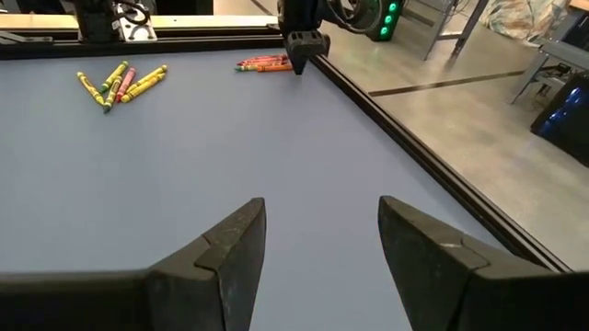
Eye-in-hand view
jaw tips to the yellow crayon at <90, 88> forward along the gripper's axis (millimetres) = 330
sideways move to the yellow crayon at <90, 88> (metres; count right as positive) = -0.296
